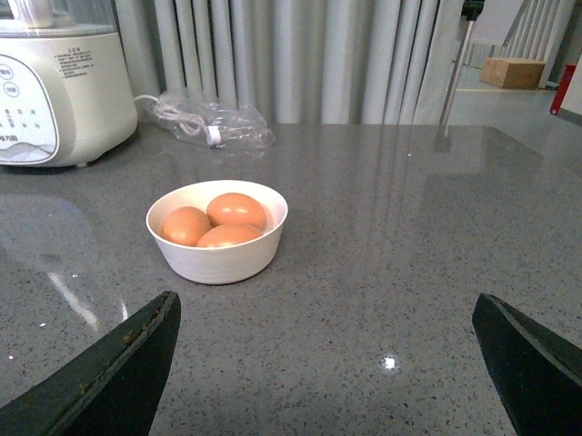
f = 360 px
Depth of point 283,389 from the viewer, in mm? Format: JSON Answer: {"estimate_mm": 214}
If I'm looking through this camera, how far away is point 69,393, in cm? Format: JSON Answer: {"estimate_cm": 6.2}
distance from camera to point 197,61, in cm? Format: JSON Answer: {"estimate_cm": 65.7}
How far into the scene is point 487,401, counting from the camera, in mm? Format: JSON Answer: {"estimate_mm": 209}
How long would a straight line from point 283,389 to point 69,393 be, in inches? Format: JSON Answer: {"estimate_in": 6.7}
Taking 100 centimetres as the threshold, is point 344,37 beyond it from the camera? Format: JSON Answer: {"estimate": false}
